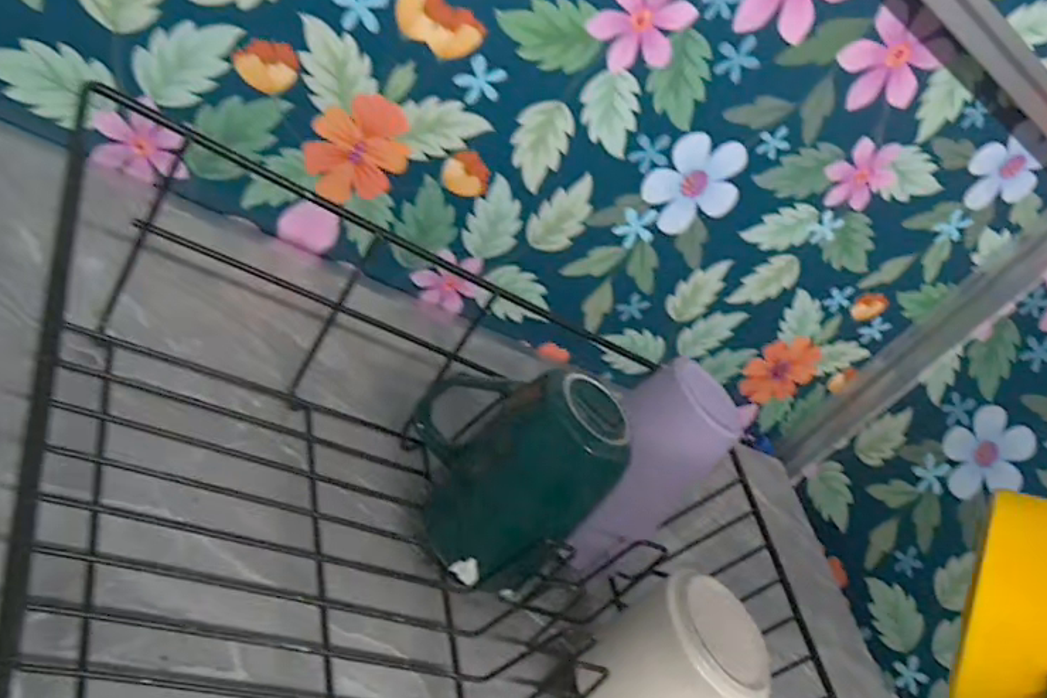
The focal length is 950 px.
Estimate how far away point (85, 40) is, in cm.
56.3
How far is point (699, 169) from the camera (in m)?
0.760
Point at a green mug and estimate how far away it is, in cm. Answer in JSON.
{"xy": [539, 459], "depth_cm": 49.8}
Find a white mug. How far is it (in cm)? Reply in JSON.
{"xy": [679, 653], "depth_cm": 50.2}
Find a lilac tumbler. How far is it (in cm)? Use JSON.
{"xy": [689, 424], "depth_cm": 56.5}
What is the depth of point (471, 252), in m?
0.756
